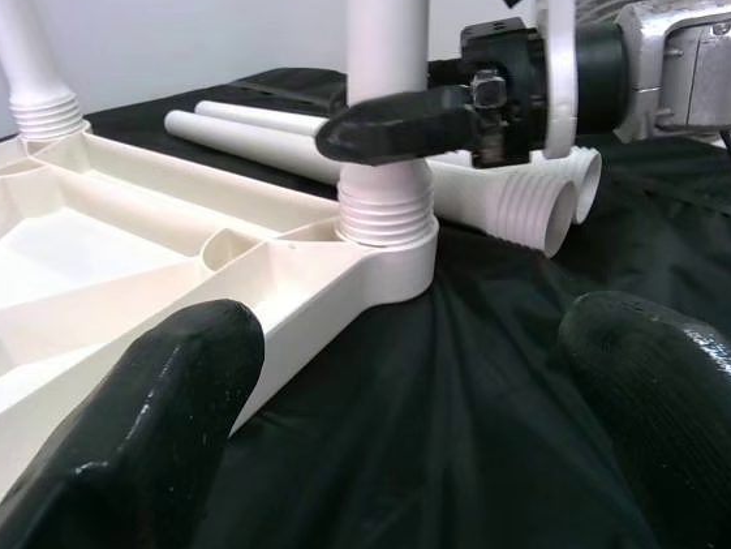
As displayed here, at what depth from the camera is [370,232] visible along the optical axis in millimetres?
266

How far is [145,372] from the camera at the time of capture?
69 millimetres

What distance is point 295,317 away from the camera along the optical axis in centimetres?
23.7

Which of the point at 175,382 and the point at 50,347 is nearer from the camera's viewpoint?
the point at 175,382

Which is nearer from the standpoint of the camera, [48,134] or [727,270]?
[727,270]

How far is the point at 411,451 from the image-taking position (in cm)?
21.8

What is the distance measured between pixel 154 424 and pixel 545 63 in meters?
0.211

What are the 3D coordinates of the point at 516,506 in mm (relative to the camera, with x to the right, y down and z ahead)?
(57, 87, 197)

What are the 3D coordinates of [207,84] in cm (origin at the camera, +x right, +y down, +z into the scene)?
(-19.0, -23.0, 63.4)

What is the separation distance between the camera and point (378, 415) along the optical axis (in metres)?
0.235

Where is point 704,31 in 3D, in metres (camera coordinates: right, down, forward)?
(0.133, -0.095, 0.206)

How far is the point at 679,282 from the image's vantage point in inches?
12.09

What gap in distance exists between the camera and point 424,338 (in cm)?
27.6

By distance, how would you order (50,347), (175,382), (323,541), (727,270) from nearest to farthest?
(175,382), (323,541), (50,347), (727,270)

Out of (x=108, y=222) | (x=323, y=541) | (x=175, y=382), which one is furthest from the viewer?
(x=108, y=222)

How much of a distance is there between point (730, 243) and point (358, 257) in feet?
0.823

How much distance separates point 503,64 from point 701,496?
19.2 cm

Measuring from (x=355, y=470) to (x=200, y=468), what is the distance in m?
0.150

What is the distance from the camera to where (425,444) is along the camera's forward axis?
221 millimetres

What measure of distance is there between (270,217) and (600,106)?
0.648 ft

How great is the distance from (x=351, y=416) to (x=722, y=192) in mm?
345

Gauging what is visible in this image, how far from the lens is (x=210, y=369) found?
7.7 centimetres
